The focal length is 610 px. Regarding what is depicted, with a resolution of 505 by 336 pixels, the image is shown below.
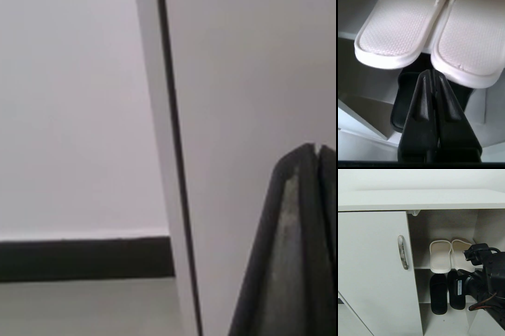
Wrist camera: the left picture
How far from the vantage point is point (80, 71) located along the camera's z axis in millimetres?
656

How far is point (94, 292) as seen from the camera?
2.724 ft

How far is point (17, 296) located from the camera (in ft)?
2.758

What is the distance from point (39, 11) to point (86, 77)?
79 mm

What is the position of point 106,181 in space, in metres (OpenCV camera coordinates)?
(-0.070, 0.016, 0.749)

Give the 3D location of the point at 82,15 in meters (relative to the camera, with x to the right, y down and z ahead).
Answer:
(-0.080, -0.147, 0.616)

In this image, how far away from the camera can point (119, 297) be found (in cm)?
82.0

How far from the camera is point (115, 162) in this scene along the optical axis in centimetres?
72.9

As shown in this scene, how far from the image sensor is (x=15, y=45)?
644 millimetres

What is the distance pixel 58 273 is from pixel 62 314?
0.184ft

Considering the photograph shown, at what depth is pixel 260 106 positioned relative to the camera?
307 mm

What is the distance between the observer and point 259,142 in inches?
12.64

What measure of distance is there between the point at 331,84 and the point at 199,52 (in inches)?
2.68

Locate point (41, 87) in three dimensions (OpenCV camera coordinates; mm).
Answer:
(-129, -83, 674)

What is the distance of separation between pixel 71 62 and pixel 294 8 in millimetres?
409

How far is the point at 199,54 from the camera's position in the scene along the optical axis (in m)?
0.289

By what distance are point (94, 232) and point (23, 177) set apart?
11.5 cm
